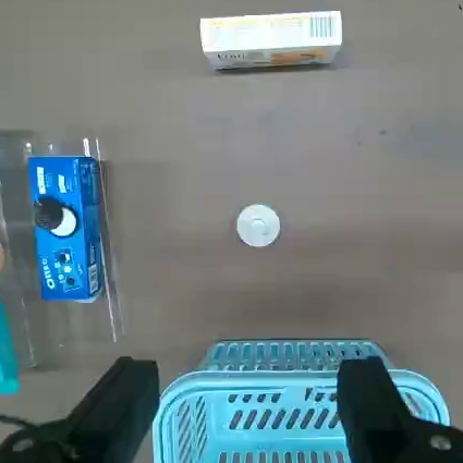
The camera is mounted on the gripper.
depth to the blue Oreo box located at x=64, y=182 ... 0.496 metres
